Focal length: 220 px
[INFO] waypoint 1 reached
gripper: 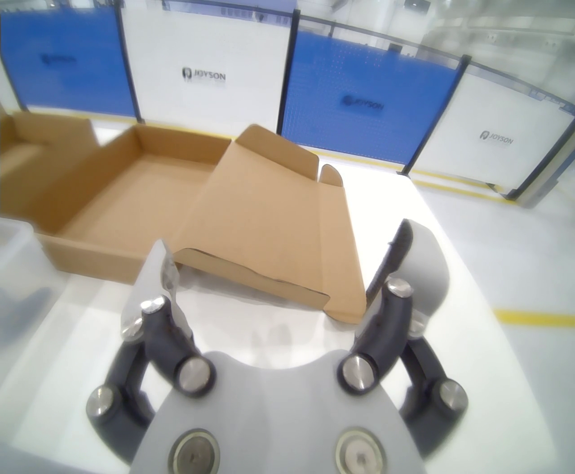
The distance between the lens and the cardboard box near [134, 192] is thirty-nine centimetres.
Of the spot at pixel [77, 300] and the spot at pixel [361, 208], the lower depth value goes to the spot at pixel [77, 300].
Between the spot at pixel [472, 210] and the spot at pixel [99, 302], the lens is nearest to the spot at pixel [99, 302].
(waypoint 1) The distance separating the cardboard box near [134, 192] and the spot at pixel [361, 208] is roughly forty-five centimetres.
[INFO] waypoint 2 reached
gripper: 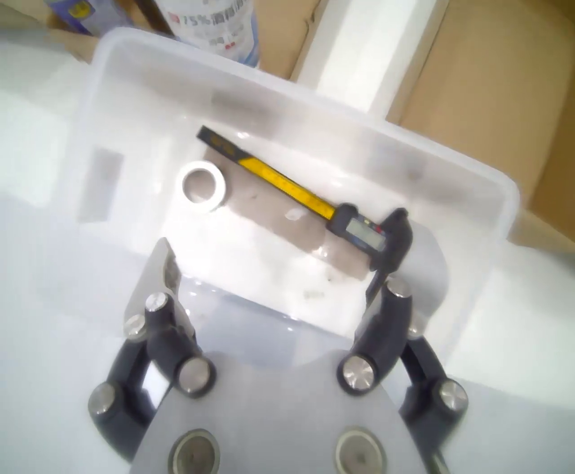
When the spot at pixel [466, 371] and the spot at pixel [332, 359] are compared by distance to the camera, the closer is the spot at pixel [332, 359].
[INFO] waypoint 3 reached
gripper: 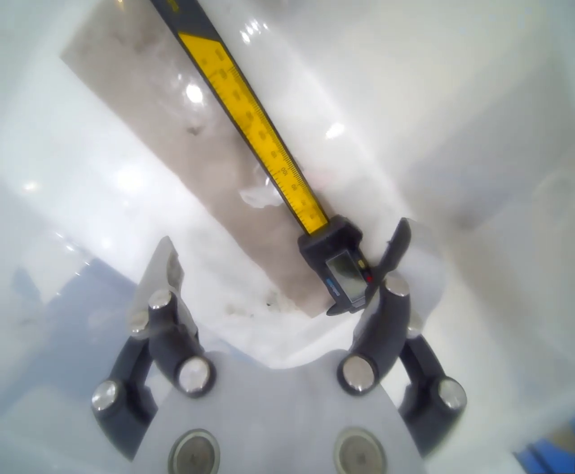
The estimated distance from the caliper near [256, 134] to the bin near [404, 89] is eight centimetres.
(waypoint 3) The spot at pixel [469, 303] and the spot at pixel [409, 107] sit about seventeen centimetres from each other.
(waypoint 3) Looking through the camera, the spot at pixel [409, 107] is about eleven centimetres away.
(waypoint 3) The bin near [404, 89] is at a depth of eleven centimetres.
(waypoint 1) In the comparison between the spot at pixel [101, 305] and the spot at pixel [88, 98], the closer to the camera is the spot at pixel [101, 305].
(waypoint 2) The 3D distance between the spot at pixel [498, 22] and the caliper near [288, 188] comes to thirty-two centimetres.
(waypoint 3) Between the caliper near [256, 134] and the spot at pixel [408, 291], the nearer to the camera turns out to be the spot at pixel [408, 291].
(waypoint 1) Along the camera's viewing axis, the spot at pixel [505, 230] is two hundred seven centimetres out.
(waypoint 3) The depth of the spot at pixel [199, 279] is fifteen centimetres.
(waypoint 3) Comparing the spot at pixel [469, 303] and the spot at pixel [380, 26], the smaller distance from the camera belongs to the spot at pixel [380, 26].
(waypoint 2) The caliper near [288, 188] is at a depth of twenty-two centimetres.
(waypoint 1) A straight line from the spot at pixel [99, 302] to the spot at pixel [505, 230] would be three hundred eleven centimetres long.
